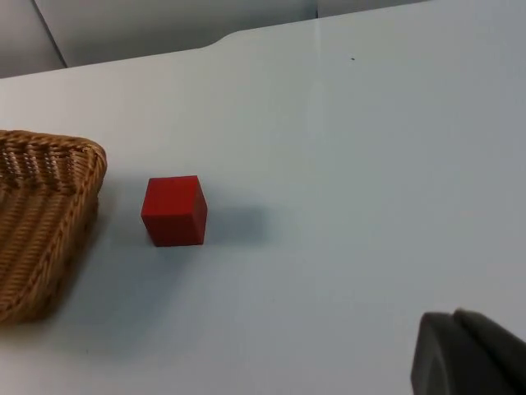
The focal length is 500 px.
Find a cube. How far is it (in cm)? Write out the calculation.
Location: (174, 211)
Endpoints: (172, 177), (176, 246)
Apparent size = sqrt((176 - 172)^2 + (246 - 177)^2) = 69 px
True size ≈ 6.9 cm
Distance = focal length * true size / apparent size = 500 * 6.9 / 69 = 50.0 cm
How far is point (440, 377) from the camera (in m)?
0.102
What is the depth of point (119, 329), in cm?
45.3
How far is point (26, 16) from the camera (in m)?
0.761
